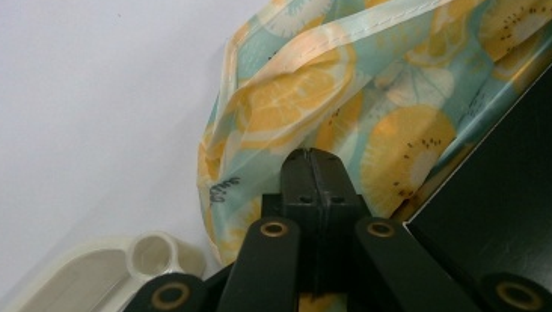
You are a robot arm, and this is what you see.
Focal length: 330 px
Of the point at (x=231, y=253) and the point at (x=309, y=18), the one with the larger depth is the point at (x=309, y=18).
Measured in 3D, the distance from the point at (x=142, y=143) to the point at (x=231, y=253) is 9.3 cm.
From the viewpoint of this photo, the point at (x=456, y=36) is 11.7 cm away.
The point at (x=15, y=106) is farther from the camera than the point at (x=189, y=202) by 2.5 cm.
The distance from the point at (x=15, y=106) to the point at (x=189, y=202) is 11.5 cm.
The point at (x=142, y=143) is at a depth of 16.3 cm.
